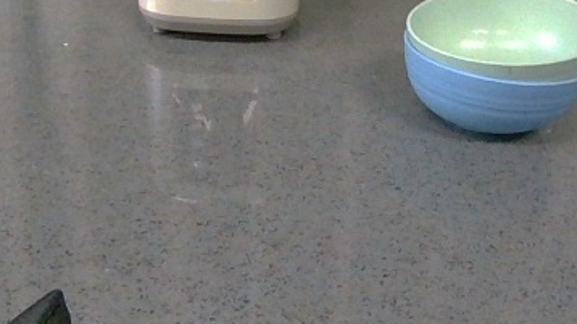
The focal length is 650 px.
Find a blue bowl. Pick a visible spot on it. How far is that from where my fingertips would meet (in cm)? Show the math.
Where the fingertips would meet: at (328, 316), depth ≈ 10.2 cm
Blue bowl: at (474, 102), depth ≈ 42.3 cm
Ahead = object depth - fingertip depth = 42.3 - 10.2 = 32.1 cm
Right of the fingertips ≈ 12.4 cm
Down from the fingertips ≈ -7.3 cm
Straight-line distance = √(ahead² + right² + down²) = √(32.1² + 12.4² + (-7.3)²) = 35.2 cm
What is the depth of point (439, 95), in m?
0.445
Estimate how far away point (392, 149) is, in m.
0.437
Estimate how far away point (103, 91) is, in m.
0.506
